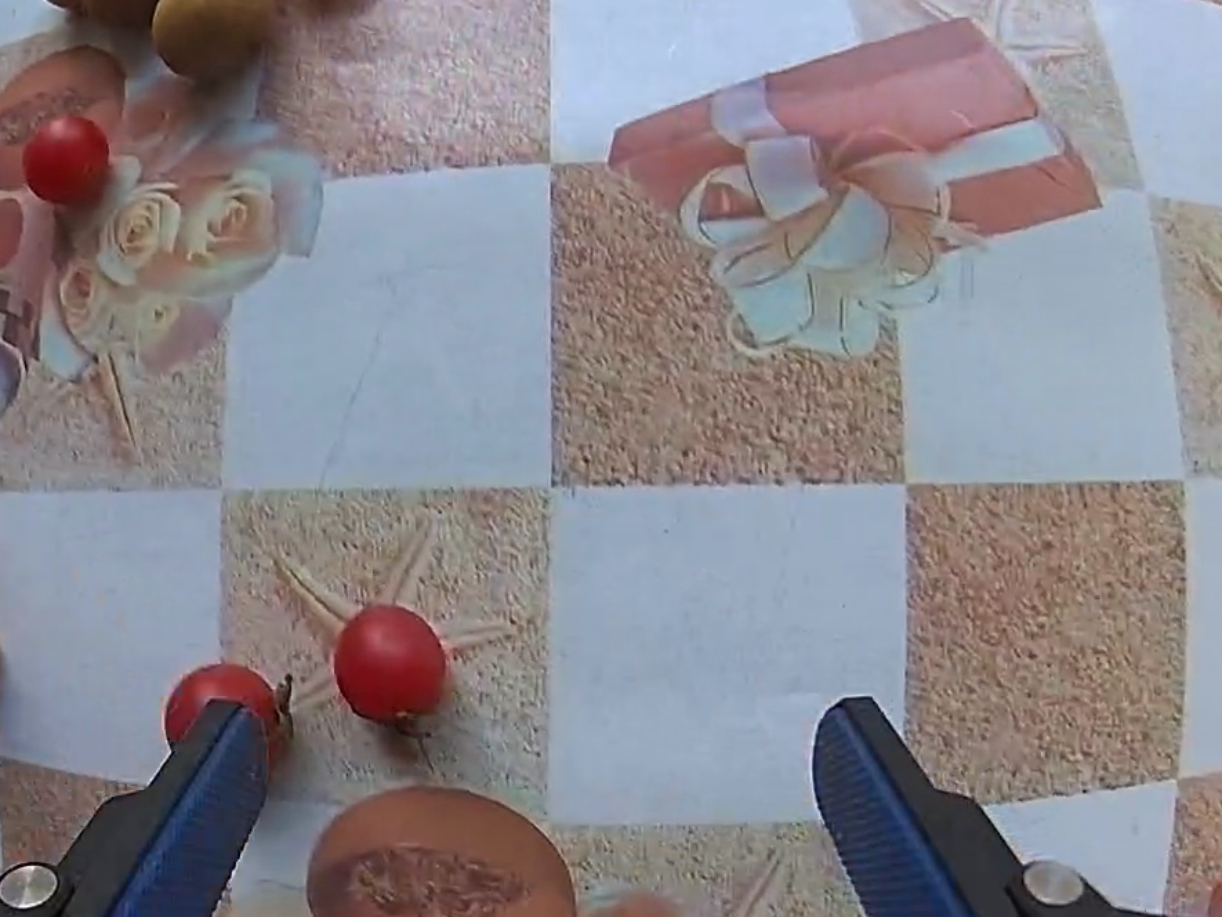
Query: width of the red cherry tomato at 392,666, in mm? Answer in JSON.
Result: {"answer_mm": 20}
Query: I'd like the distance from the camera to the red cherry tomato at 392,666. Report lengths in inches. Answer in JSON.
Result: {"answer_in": 5.5}
